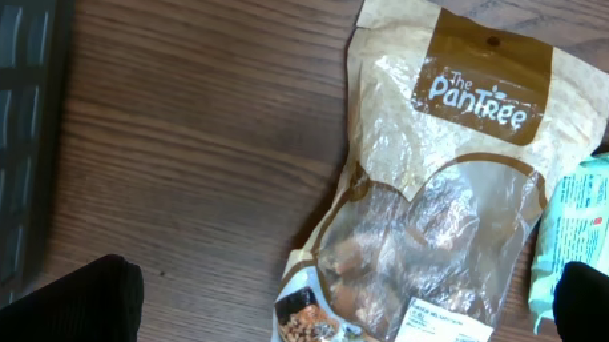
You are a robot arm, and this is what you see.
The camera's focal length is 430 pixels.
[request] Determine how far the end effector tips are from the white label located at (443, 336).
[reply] 18.5 centimetres
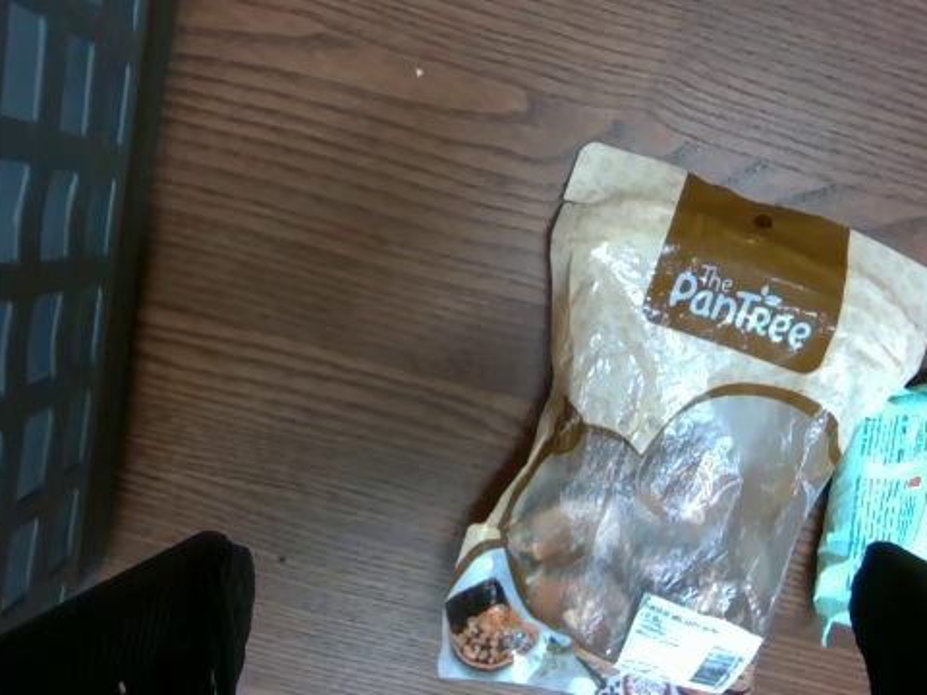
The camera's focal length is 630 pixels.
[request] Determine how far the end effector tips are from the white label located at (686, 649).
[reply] 18.5 centimetres
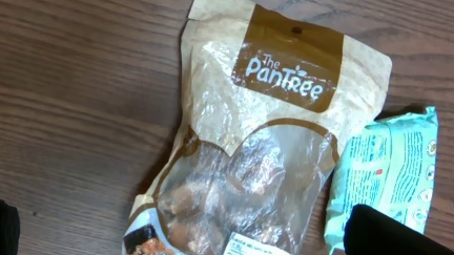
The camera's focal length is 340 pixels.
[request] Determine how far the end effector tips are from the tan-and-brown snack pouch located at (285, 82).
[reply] 16.2 centimetres
